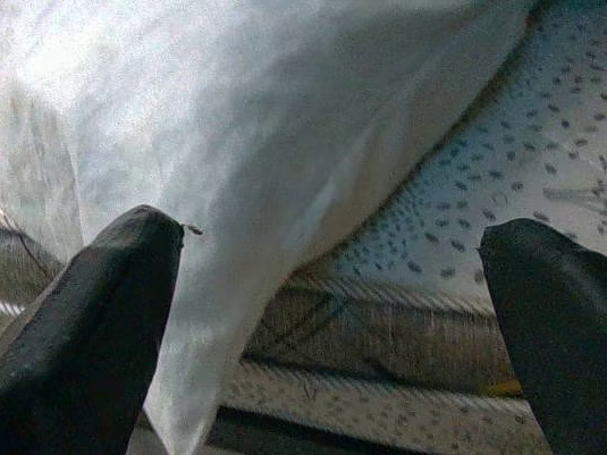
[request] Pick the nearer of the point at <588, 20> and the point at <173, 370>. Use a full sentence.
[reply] Checking the point at <588, 20> against the point at <173, 370>, the one with less depth is the point at <173, 370>.
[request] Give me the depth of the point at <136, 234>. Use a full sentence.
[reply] Looking through the camera, the point at <136, 234> is about 8.2 centimetres away.
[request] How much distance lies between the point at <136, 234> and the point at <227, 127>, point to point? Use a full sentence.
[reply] The point at <227, 127> lies at a distance from the point at <136, 234> of about 9.1 centimetres.
